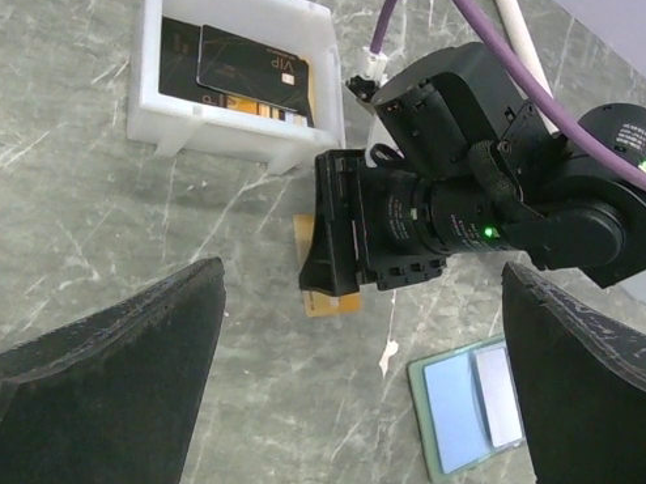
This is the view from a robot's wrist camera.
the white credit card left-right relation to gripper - Right
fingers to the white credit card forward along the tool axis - 15.0 centimeters
